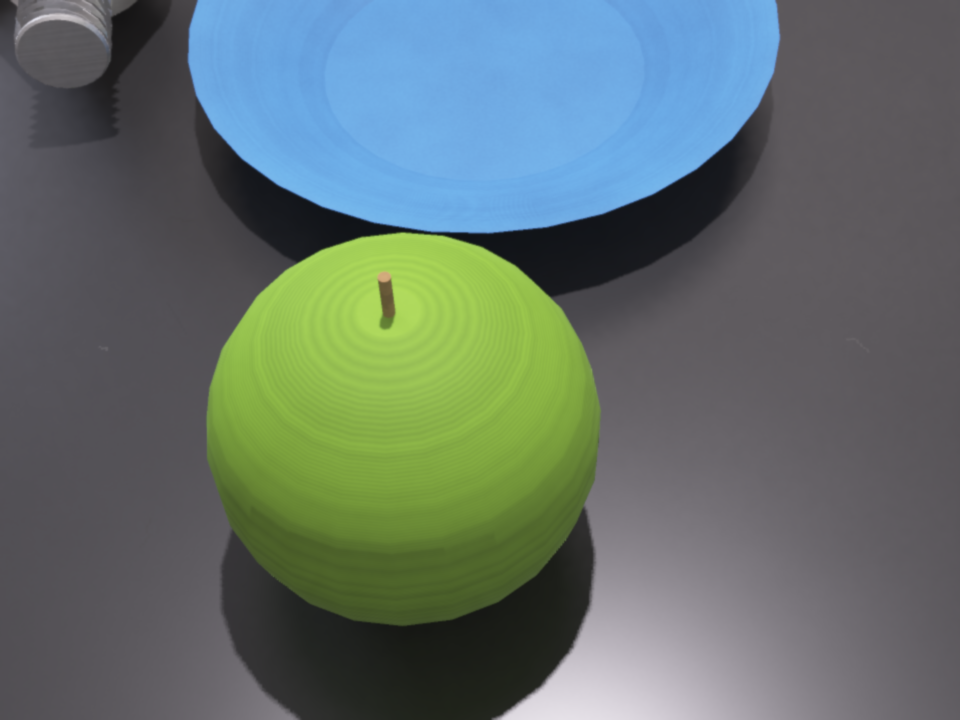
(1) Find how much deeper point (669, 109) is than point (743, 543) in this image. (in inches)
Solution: 3
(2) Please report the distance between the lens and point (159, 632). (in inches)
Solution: 12
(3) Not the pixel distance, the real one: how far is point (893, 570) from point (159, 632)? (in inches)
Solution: 6
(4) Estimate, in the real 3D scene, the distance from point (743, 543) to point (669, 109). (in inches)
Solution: 5
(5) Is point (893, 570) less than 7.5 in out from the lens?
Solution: No
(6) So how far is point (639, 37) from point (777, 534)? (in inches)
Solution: 7
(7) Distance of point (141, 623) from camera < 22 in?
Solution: Yes
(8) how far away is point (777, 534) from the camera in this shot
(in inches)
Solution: 12
